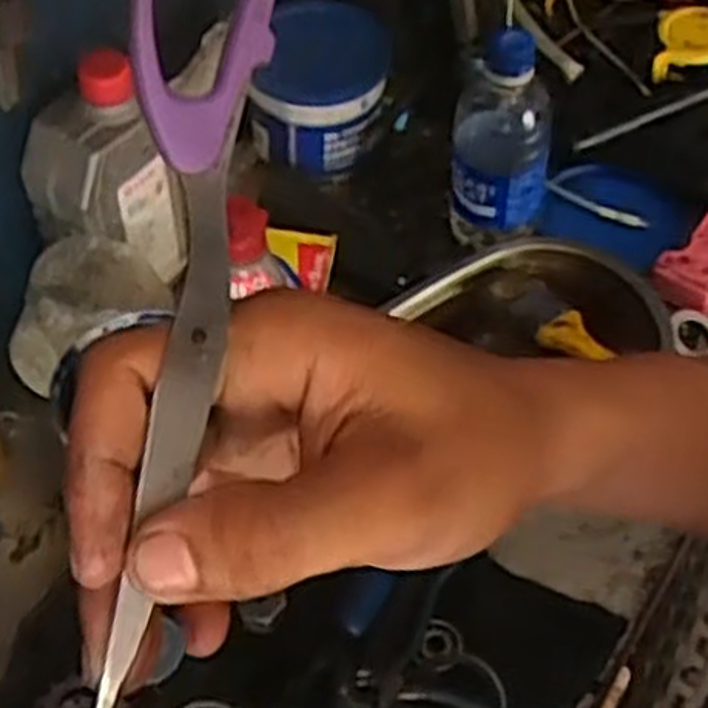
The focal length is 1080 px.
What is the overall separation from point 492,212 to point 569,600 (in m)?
0.26

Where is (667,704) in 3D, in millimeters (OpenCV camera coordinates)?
(219, 245, 756)

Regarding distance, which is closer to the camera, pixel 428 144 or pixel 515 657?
pixel 515 657

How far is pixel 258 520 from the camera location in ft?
0.77

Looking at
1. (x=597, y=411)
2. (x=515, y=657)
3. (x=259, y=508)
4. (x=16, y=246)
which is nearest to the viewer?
(x=259, y=508)

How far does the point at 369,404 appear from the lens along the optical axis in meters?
0.26

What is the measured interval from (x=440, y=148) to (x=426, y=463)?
1.922 ft

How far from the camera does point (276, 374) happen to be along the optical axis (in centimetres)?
25.7

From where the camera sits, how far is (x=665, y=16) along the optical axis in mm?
784

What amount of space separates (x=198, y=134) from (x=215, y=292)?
0.04 metres

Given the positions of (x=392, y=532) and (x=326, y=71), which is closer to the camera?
(x=392, y=532)

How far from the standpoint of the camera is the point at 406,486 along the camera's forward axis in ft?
0.82

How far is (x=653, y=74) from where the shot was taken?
78.2cm

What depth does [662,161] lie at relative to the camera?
76.1 cm

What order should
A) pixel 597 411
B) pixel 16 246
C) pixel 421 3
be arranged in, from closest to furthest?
1. pixel 597 411
2. pixel 16 246
3. pixel 421 3

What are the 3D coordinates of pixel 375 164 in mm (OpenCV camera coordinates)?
(16, -140, 793)

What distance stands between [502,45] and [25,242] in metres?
0.31

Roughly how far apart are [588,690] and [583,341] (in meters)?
0.21

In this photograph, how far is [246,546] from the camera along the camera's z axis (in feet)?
0.77

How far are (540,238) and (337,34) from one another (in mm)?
216

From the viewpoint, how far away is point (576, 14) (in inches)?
33.16

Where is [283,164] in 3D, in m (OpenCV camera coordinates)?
(-0.052, -0.140, 0.791)

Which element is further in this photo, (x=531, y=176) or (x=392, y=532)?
(x=531, y=176)
